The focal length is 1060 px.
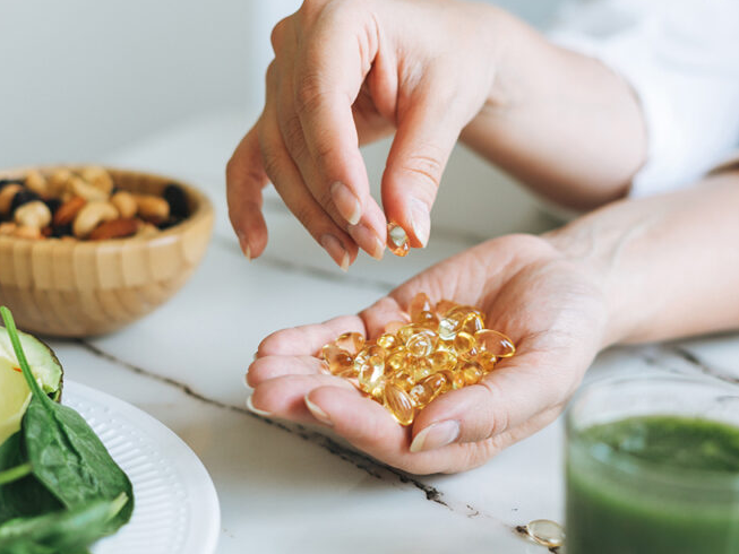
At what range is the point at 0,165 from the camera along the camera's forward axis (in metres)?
2.62

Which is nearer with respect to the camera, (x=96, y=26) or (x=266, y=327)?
(x=266, y=327)

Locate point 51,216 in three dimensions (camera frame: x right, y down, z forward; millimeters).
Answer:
(-285, -54, 957)

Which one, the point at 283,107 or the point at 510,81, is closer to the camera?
the point at 283,107

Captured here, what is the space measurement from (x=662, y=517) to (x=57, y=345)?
2.04 feet

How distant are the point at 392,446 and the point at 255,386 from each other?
0.10m

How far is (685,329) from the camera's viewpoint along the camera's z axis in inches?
37.4

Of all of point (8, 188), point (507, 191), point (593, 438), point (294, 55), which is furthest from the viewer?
point (507, 191)

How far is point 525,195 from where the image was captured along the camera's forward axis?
140 cm

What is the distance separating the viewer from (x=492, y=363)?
2.46ft

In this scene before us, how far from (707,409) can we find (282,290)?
61cm

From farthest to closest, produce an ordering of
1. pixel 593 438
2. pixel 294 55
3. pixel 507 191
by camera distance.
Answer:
pixel 507 191 > pixel 294 55 > pixel 593 438

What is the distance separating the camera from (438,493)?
0.73 m

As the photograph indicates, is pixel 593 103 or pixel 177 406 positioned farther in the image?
pixel 593 103

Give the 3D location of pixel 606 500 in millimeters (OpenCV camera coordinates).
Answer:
(107, 101, 480)

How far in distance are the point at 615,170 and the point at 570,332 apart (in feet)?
1.46

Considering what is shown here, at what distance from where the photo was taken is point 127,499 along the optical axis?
607 millimetres

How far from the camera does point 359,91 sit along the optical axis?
858 millimetres

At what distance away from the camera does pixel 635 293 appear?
0.90 meters

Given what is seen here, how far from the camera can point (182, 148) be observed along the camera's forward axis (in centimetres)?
156

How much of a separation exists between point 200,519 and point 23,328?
1.28 feet

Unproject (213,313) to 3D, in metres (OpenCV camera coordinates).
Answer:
(-0.15, 0.04, 1.03)

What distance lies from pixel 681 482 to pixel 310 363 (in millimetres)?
328
